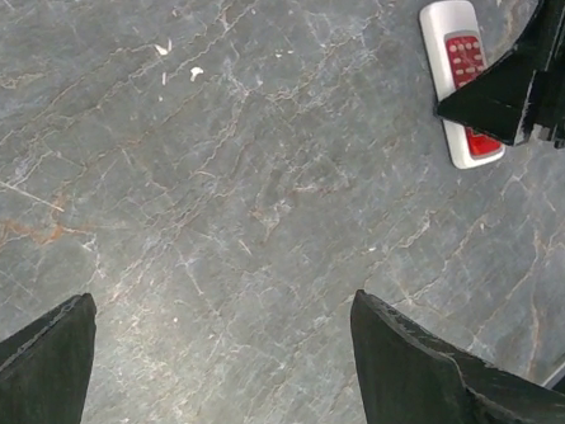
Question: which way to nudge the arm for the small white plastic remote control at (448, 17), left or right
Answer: The answer is right.

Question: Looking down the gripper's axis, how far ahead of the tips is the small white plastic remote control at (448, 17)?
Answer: Roughly 333 mm.

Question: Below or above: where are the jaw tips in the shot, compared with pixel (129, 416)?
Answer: In the shot, the jaw tips are above pixel (129, 416).

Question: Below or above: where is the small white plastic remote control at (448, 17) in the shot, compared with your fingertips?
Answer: The small white plastic remote control at (448, 17) appears above the fingertips in the shot.

